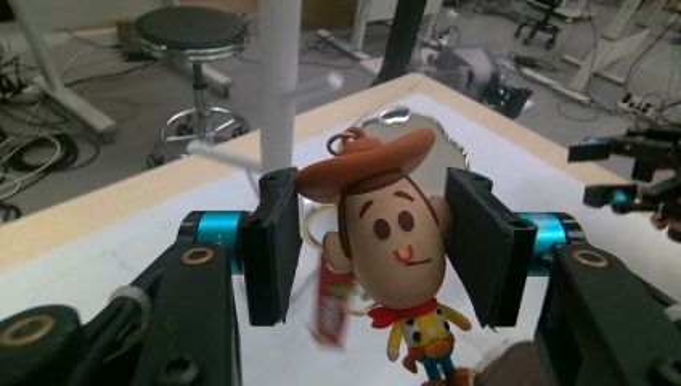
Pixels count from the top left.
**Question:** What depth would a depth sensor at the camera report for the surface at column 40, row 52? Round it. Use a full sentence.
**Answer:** The surface at column 40, row 52 sits 131cm from the camera.

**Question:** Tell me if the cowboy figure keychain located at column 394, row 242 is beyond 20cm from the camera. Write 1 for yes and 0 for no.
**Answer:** 0

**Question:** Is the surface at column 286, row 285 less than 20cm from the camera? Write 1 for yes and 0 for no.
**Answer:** 1

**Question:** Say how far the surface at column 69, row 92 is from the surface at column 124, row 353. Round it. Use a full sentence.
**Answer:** The segment joining the surface at column 69, row 92 and the surface at column 124, row 353 has a length of 177cm.

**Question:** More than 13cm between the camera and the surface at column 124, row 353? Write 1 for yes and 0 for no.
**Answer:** 0

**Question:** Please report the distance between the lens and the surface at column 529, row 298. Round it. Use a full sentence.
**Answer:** The distance between the camera and the surface at column 529, row 298 comes out to 35cm.

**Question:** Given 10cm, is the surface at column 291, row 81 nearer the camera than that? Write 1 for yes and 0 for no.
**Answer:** 0

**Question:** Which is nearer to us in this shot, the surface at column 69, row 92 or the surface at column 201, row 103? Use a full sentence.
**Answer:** In the comparison between the surface at column 69, row 92 and the surface at column 201, row 103, the closer to the camera is the surface at column 201, row 103.

